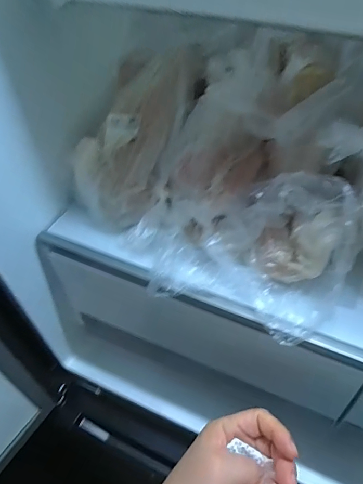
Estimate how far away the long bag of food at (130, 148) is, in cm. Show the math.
Endpoints: (184, 45), (109, 229)
Physical span ~ 22.2 cm
Span in the image = sqrt((184 - 109)**2 + (229 - 45)**2) = 199 px
Focal length ~ 380 px
Distance from the camera = focal length * physical span / span in the image = 380 * 22.2 / 199 = 42.4 cm
